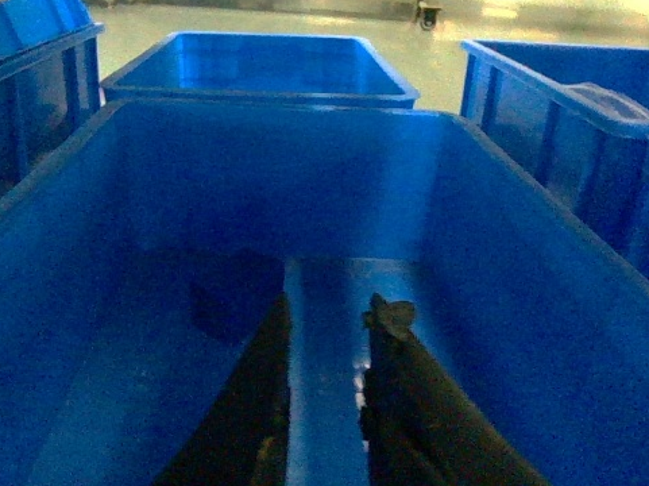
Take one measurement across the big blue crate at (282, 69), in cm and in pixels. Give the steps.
Physical span ≈ 32.1 cm
Endpoints: (126, 65), (396, 72)
Apparent span = √((396 − 126)² + (72 − 65)²) = 270 px
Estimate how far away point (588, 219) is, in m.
0.55
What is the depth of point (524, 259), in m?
0.34
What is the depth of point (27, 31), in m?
0.67
